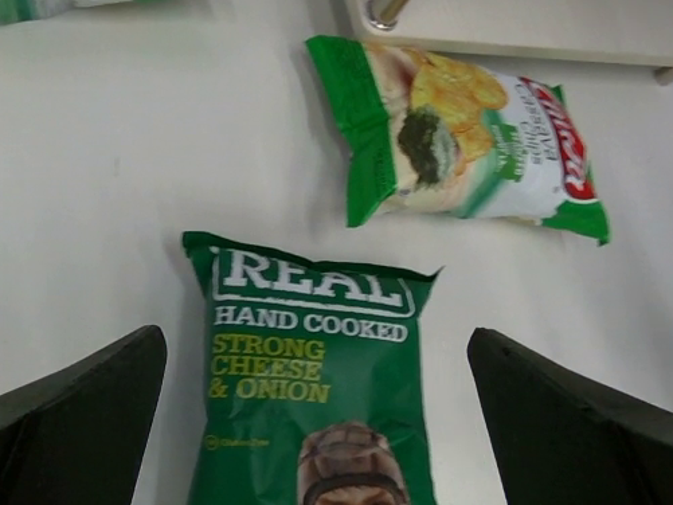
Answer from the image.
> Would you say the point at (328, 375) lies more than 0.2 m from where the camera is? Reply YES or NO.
YES
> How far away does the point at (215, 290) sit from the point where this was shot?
0.326 m
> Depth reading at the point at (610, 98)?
0.637 m
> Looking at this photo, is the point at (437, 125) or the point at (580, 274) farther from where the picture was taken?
the point at (580, 274)
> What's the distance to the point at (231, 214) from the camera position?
0.404 m
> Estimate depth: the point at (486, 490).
0.419 m
